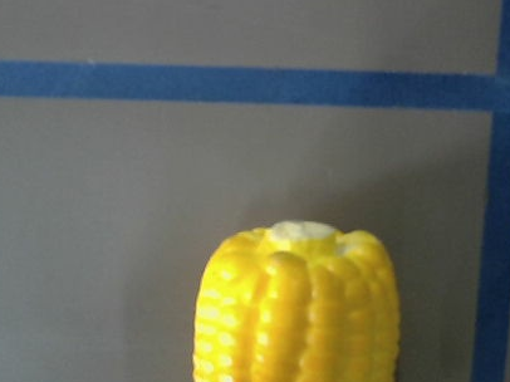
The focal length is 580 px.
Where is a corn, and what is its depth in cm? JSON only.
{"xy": [298, 334], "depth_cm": 12.0}
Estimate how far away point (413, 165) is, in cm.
16.3
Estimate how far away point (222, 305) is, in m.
0.126
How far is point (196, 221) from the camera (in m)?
0.166
